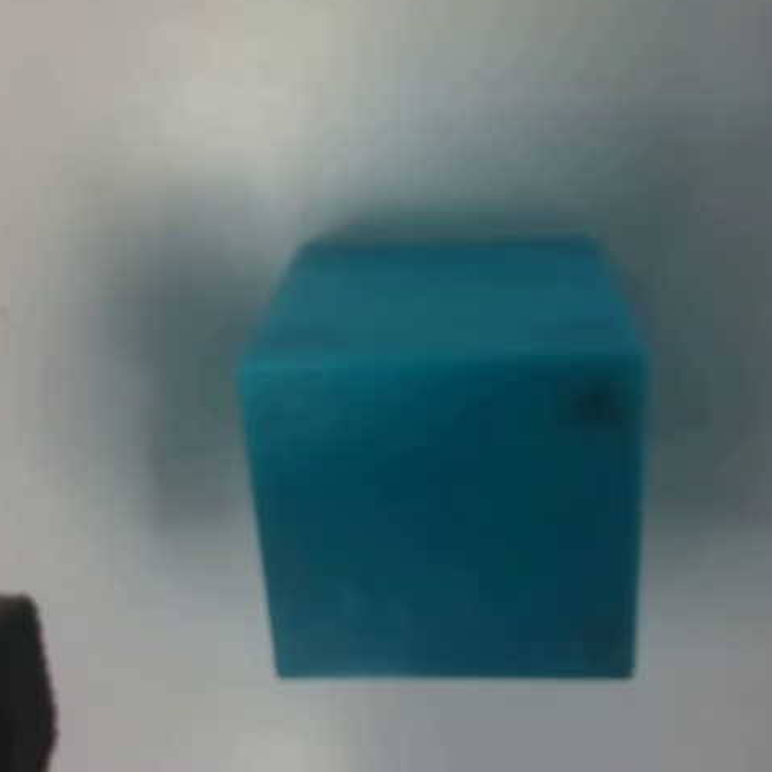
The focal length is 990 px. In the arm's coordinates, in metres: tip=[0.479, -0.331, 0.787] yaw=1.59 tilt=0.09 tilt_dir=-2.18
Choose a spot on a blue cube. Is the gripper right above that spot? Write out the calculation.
Blue cube: pixel (442, 463)
Spot straight below the gripper: (424, 629)
Offset right in the image ≈ 0.002 m
Offset up in the image ≈ 0.029 m
Image right, in the arm's axes = (cos(yaw), sin(yaw)) = (cos(1.59), sin(1.59)) = (-0.019, 1.000)
Image up, in the arm's axes = (-sin(yaw), cos(yaw)) = (-1.000, -0.019)
Move = offset right * image right + offset up * image up = 0.002 * (-0.019, 1.000) + 0.029 * (-1.000, -0.019) = (-0.029, 0.001) m
Target = tip + move = (0.479, -0.331) + (-0.029, 0.001) = (0.450, -0.330) m
Distance to move = sqrt((-0.029)^2 + 0.001^2) = 0.029 m
Lined up (within 0.02 m)? 0.029 >= 0.02, so no
